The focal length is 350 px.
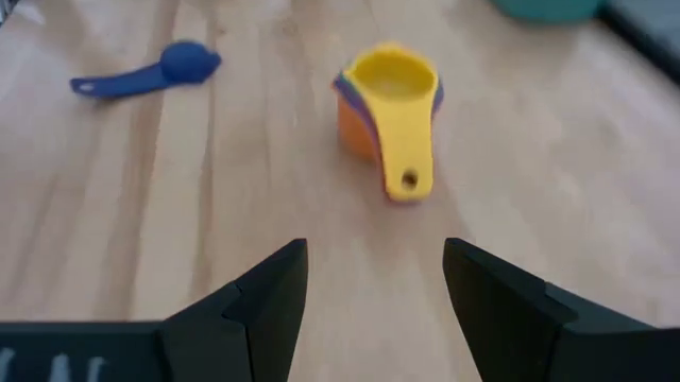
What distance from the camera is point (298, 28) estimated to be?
394 millimetres

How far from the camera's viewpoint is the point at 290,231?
0.243m

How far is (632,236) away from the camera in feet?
0.835

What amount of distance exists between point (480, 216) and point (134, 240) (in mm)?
247

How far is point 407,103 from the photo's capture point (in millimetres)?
230

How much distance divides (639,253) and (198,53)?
1.324 feet

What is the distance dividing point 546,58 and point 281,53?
0.297m

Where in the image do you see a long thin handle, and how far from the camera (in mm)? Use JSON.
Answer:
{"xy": [149, 70], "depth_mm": 330}

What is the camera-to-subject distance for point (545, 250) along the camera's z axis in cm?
24.4

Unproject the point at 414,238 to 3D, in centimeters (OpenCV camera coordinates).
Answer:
(5.2, 3.2, 24.5)

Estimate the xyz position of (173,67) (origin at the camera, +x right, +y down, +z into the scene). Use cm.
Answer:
(-15.8, -11.9, 32.3)

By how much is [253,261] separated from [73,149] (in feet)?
0.605

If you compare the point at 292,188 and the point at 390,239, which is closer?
the point at 390,239

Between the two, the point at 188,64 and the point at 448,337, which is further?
the point at 188,64

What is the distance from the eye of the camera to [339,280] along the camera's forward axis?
22.4 centimetres

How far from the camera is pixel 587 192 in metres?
0.276

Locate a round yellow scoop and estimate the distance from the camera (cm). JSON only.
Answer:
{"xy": [393, 82], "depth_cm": 26.7}

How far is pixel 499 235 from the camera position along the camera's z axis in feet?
0.818

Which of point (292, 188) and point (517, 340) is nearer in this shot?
point (517, 340)
